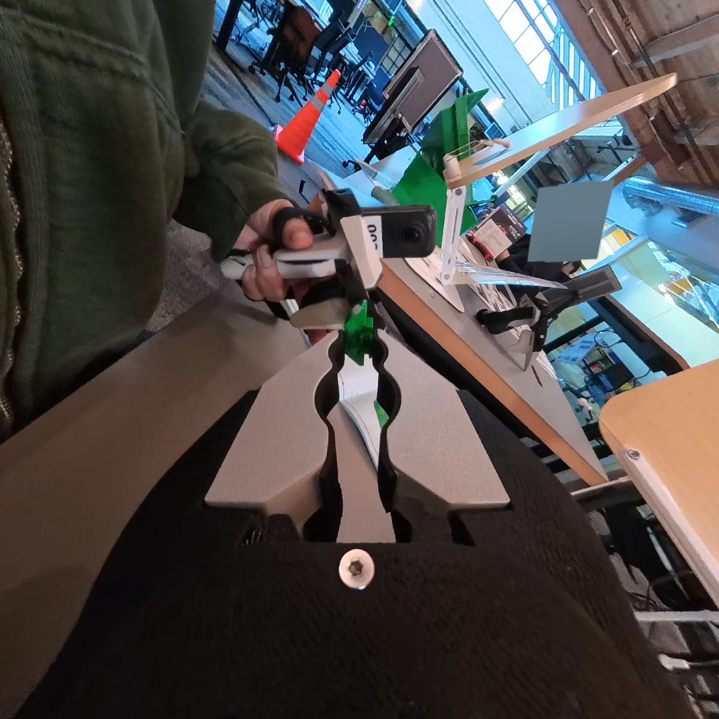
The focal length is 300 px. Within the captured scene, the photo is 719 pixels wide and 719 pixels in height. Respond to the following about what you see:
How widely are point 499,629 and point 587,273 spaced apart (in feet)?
5.668

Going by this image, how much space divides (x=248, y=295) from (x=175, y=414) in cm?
10.7

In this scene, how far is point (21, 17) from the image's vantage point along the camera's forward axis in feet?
0.273

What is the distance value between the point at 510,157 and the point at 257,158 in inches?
11.84

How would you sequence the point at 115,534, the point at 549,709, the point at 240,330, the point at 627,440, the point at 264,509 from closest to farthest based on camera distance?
the point at 549,709 < the point at 264,509 < the point at 115,534 < the point at 240,330 < the point at 627,440

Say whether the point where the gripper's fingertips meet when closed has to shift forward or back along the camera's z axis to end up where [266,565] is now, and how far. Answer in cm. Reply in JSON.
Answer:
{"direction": "back", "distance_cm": 10.3}

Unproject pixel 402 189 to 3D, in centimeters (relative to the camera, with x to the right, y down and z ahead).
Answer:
(10.0, -40.0, 70.9)

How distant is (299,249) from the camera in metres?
0.186

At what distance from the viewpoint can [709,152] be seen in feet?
14.146

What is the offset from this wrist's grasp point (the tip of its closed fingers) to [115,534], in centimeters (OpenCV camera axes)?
(-12.8, 10.6, 0.5)

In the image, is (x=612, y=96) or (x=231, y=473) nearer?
(x=231, y=473)

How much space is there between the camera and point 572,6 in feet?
13.066

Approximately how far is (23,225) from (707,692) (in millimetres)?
3412

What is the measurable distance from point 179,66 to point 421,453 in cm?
23.7

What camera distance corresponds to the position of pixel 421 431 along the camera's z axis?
0.081m

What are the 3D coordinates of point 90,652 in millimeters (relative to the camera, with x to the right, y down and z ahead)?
(-40, 43, 45)

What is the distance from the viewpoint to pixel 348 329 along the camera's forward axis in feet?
0.440

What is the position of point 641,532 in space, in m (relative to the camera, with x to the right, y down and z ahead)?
(1.643, 1.009, 1.757)

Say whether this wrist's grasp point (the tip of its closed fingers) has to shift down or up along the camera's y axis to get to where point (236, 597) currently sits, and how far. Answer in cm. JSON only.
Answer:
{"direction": "down", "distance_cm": 5.0}

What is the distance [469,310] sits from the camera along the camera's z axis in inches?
24.10

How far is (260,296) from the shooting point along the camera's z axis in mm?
253

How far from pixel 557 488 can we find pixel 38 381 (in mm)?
237

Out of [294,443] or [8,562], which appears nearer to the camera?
[294,443]

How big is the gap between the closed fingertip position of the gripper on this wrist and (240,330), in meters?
0.178

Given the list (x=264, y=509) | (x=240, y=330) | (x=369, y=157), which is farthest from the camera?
(x=369, y=157)

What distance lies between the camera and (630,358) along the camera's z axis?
4.028m

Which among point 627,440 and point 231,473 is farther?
point 627,440
